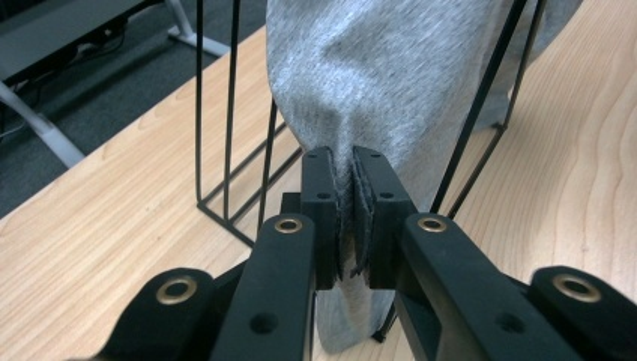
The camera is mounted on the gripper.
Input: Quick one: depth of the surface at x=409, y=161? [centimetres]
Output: about 13.3 cm
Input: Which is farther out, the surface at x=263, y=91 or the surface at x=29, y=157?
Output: the surface at x=29, y=157
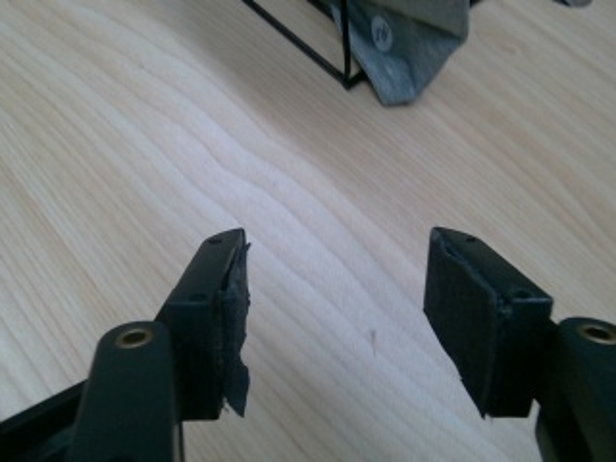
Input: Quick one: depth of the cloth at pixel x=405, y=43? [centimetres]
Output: about 20.3 cm
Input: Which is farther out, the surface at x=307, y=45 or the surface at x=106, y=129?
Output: the surface at x=307, y=45
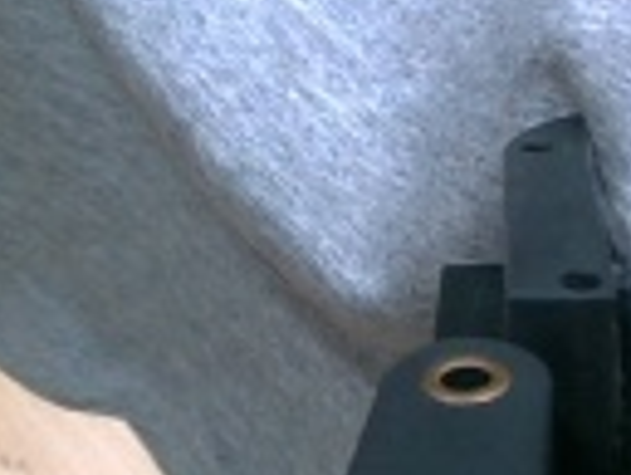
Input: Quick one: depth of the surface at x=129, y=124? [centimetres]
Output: about 19.9 cm
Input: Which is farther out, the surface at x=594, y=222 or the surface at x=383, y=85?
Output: the surface at x=383, y=85
